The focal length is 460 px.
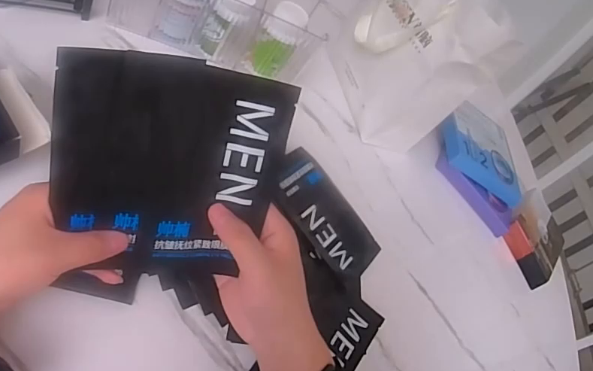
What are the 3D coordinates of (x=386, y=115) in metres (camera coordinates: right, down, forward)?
(0.130, -0.097, 0.636)

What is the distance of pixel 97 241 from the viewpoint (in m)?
0.29

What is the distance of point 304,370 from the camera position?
1.128 feet

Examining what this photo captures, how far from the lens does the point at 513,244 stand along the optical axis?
749 mm

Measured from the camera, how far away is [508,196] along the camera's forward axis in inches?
29.66

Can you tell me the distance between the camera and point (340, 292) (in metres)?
0.49

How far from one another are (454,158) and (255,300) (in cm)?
48.2

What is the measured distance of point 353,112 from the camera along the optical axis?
0.67 metres

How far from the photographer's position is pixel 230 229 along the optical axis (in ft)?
1.10

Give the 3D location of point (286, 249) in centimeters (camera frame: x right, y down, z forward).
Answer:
(-0.7, 4.8, 35.2)

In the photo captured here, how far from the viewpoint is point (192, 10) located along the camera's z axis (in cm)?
51.6

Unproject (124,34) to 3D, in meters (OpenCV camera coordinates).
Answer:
(-0.204, -0.195, 0.533)

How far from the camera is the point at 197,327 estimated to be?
1.298ft

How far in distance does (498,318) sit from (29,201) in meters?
0.66
